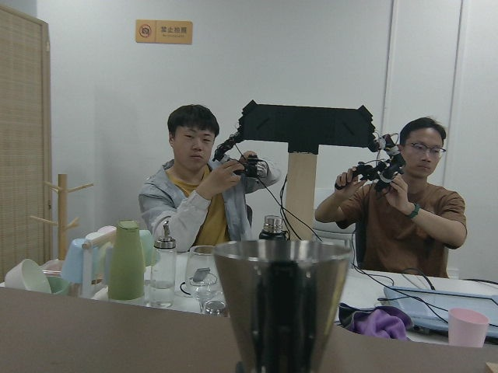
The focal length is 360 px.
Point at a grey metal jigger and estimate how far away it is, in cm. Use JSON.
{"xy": [282, 285], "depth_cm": 13.2}
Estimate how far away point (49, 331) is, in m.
0.55
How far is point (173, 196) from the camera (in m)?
1.48
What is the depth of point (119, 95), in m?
2.56
